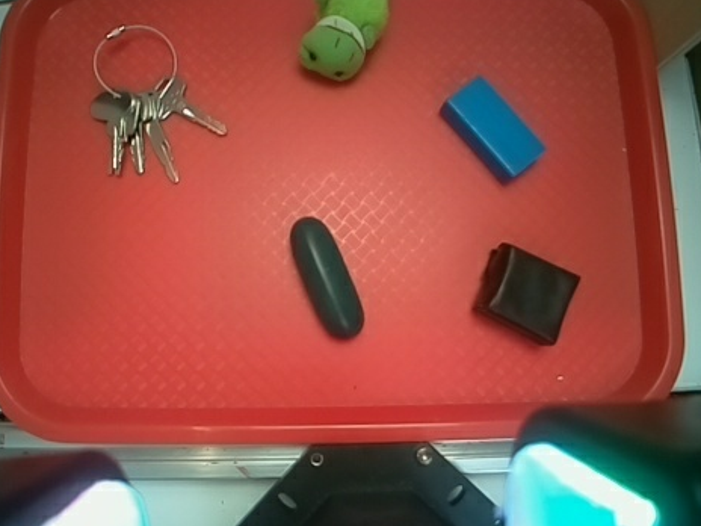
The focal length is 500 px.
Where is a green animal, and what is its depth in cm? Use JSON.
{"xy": [346, 23], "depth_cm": 26.8}
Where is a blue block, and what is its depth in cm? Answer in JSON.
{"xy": [491, 127], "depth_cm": 28.0}
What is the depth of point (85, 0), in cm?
29.6
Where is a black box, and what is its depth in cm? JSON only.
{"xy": [529, 290], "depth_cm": 26.0}
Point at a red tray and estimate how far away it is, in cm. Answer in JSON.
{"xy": [177, 343], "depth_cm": 27.8}
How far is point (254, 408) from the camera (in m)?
0.276
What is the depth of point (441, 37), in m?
0.300
